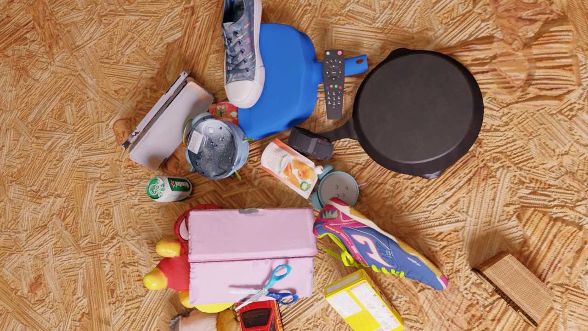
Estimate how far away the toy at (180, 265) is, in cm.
82.7
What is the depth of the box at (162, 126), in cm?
89.9
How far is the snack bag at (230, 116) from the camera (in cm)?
86.6
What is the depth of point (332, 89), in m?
0.758
